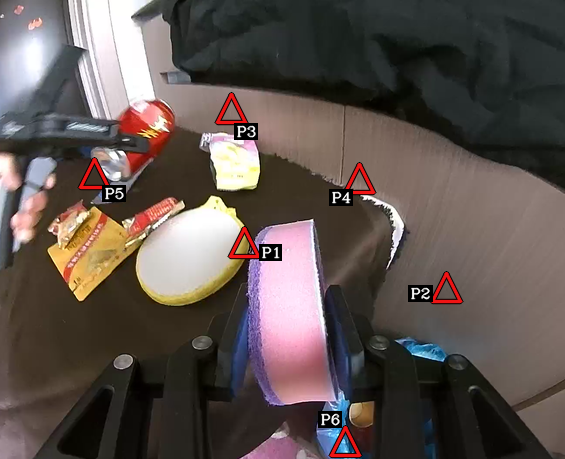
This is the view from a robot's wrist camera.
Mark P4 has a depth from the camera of 29.2 cm.
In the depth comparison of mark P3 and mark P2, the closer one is mark P2.
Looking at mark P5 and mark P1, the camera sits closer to mark P1.
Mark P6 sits 27.0 cm from the camera.
